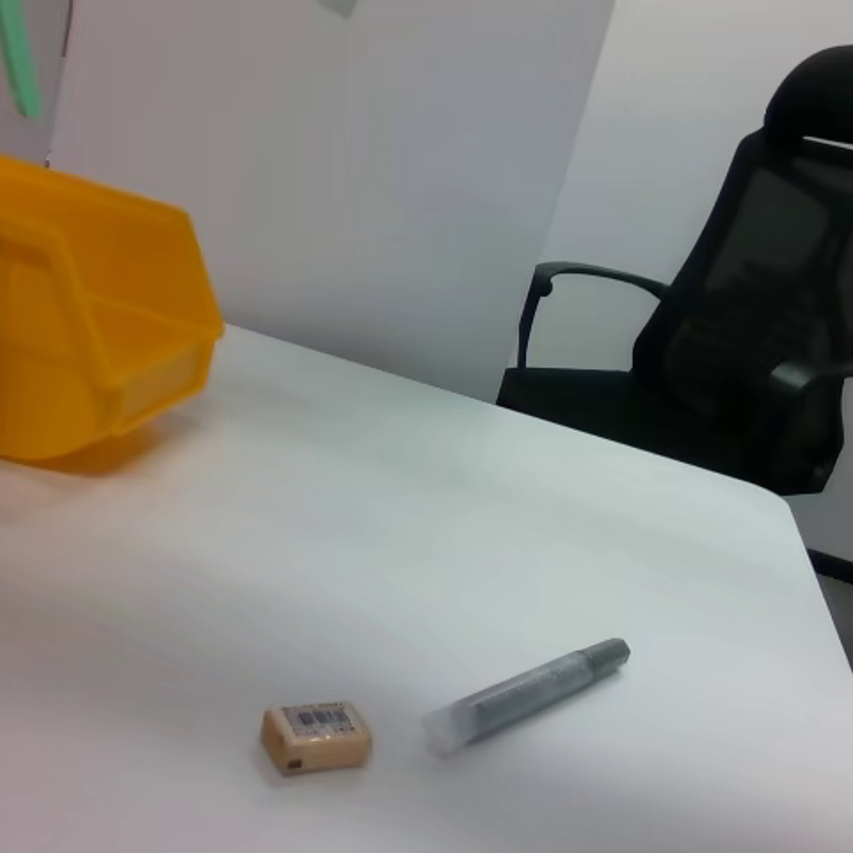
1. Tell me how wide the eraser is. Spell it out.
two centimetres
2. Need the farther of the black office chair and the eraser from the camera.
the black office chair
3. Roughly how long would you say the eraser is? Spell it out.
three centimetres
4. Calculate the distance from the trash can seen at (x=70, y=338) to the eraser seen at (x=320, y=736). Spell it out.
twenty-three centimetres
